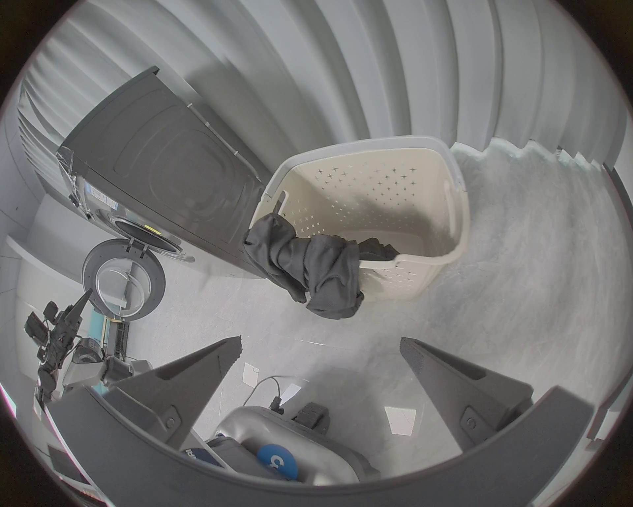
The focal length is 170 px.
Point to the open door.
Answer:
(125,277)

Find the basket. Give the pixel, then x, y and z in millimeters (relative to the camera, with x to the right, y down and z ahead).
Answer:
(370, 191), at (144, -164, 432)

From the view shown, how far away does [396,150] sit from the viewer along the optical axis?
0.970 ft

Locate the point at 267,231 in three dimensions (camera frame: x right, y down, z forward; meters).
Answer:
(-0.085, -0.036, 0.291)

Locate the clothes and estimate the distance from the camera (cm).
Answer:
(311, 265), 25.9 cm

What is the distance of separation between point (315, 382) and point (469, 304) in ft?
1.750

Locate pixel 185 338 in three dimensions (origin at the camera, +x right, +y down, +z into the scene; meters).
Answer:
(-0.854, 0.560, 0.868)

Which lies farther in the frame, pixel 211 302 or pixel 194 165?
pixel 211 302

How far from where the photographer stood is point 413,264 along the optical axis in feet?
0.704

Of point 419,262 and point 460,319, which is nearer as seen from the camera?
point 419,262

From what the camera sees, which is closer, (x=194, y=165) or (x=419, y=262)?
(x=419, y=262)

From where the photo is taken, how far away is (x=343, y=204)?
52.3 centimetres

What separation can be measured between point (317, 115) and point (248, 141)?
0.342 meters

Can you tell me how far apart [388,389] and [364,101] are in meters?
0.987

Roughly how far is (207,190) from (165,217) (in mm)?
167

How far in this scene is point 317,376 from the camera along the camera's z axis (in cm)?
48.4

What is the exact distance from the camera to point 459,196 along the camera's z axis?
0.191 meters

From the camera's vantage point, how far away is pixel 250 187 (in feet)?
2.137

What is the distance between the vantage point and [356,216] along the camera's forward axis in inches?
22.19

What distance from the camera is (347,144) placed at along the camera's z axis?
0.326 metres
